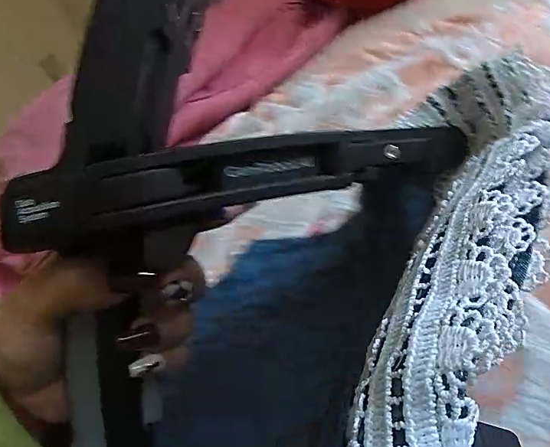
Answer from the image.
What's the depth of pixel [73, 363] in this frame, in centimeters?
Looks like 16.6 centimeters.
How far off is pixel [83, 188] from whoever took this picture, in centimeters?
13.5 centimeters from the camera.
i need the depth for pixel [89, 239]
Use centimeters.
Somewhere near 14.2 centimeters.
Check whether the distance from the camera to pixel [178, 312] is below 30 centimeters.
Yes.
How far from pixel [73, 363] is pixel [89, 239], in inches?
I get 2.2 inches.
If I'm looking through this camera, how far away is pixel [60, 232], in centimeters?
The depth is 13.8 centimeters.
